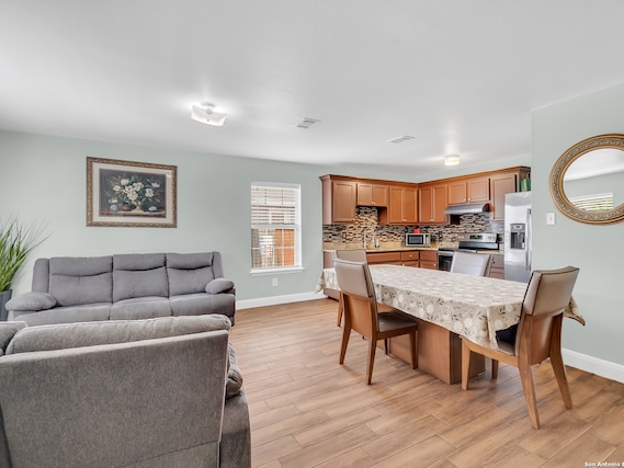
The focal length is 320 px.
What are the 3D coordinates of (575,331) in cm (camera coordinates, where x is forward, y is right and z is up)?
(267, 226, -84)

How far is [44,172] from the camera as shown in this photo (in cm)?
390

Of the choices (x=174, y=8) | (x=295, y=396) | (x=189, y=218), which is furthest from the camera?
(x=189, y=218)

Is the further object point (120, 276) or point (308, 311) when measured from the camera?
point (308, 311)

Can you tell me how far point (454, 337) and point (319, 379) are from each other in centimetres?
111

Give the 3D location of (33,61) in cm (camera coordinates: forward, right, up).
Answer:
(225, -184, 114)

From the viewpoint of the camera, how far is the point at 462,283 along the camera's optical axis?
8.41 feet

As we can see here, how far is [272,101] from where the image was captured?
2.84 m

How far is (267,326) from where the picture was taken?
4.04 metres

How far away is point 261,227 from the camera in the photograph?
17.0ft

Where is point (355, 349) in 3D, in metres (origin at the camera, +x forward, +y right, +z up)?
(3.22, 0.44, -1.15)

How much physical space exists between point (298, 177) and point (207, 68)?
318 cm

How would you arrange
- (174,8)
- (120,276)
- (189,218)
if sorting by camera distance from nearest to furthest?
(174,8), (120,276), (189,218)

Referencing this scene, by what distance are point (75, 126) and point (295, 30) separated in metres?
2.98

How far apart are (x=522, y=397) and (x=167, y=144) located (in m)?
4.53

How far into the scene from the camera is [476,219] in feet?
18.2

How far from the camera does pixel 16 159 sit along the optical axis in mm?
3794

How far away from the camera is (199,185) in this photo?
184 inches

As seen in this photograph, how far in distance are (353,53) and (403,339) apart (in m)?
2.32

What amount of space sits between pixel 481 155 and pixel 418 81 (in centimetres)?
290

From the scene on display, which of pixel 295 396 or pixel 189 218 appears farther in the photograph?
pixel 189 218

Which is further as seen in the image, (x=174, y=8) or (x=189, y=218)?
(x=189, y=218)

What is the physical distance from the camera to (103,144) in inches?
164
